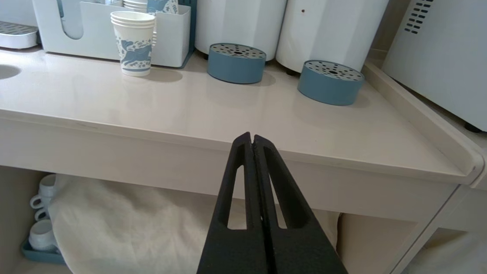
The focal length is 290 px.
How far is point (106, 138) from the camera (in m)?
0.389
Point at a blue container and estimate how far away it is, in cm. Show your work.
Pixel: (330, 81)
Edges: (301, 75), (358, 90)
Size in pixels = sqrt((358 - 301)^2 + (90 - 75)^2) = 59 px
Actual size ≈ 11.2 cm
Depth = focal length * actual size / size in pixels = 290 * 11.2 / 59 = 55.1 cm
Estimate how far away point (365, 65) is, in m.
0.728
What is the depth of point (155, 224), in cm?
65.4
